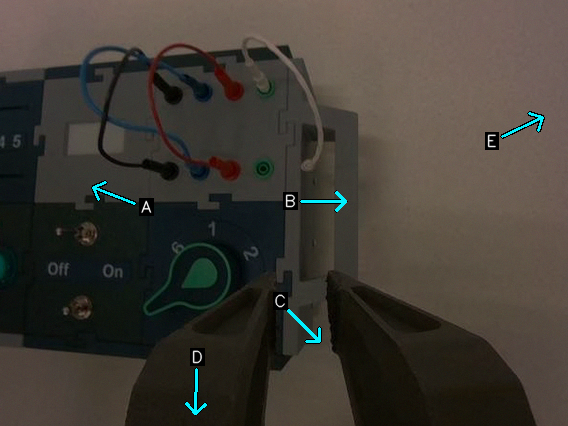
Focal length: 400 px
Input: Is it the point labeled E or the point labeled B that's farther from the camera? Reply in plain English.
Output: The point labeled E, it's more distant.
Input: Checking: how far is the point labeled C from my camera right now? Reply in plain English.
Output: It's about 33.4 cm away.
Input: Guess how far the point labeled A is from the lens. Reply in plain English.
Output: 29.6 cm or so.
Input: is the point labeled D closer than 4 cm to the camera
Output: No.
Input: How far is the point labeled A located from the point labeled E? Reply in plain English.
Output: Best guess: 35.2 cm.
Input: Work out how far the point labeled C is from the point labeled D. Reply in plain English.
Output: Around 27.9 cm, point to point.
